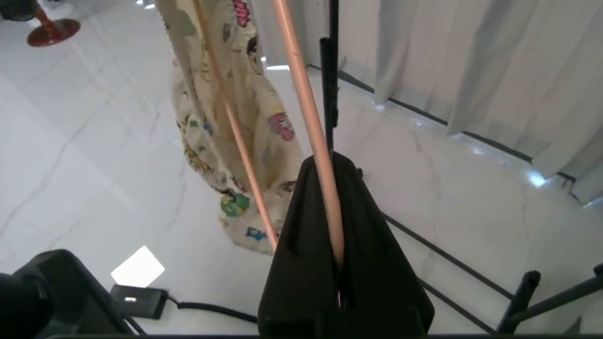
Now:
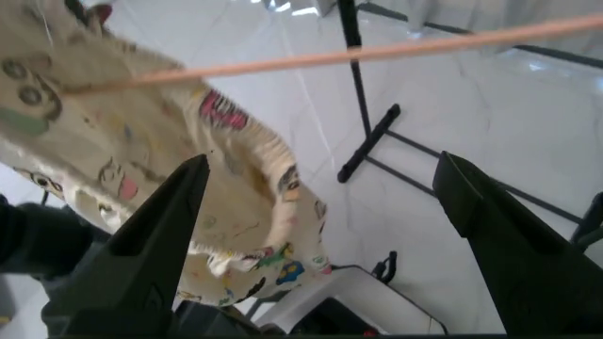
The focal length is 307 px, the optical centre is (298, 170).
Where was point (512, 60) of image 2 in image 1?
[459, 143]
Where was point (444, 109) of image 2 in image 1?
[401, 179]
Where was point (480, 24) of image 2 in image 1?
[436, 108]
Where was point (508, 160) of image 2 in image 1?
[454, 234]
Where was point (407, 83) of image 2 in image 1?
[370, 149]
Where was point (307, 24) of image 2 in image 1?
[280, 80]
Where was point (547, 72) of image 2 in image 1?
[487, 158]
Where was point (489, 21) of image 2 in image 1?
[443, 106]
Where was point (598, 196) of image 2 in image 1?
[527, 275]
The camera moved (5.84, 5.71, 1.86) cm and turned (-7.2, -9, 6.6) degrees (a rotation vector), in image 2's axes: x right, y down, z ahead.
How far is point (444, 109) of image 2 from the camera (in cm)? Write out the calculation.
In image 1: (401, 179)
Lens distortion: small
Without the rotation = (401, 179) rotated by (7.2, 9, -6.6) degrees = (457, 124)
Shift in y = 124 - 109 = 15 px
Pixels from centre = 124 - 170 = -46 px
Depth = (focal length × move down - pixels from centre × move ahead) / shift = (307 × 5.71 - (-46) × 1.86) / 15 = (1752.97 - (-85.56)) / 15 = 1838.53 / 15 = 122.6 cm
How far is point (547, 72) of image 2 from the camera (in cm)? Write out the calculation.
In image 1: (487, 158)
Lens distortion: too large to triangulate
Estimated depth ≈ 116.2 cm
